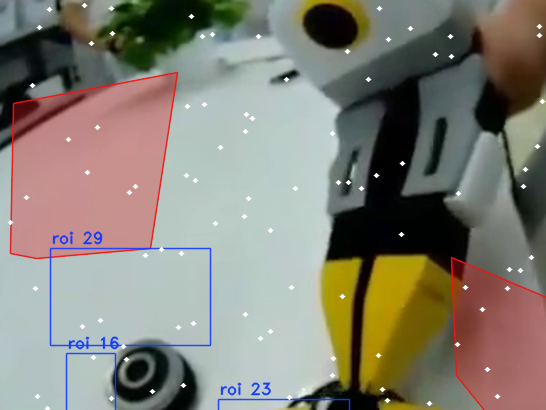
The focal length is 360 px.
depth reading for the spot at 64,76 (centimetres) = 226
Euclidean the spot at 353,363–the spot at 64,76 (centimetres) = 289
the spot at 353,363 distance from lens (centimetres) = 12
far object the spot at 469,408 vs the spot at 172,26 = spot at 172,26
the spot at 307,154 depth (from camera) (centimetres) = 35
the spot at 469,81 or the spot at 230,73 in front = spot at 469,81
